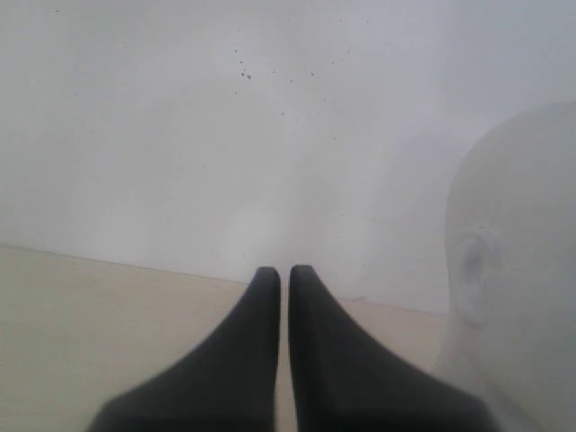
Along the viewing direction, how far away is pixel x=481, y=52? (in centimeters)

Close to 66.3 cm.

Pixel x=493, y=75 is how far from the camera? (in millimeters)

That's 679 mm.

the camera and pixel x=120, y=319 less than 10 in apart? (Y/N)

N

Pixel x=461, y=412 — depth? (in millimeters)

About 54 mm from the camera.

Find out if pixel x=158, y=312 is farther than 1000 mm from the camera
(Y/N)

N

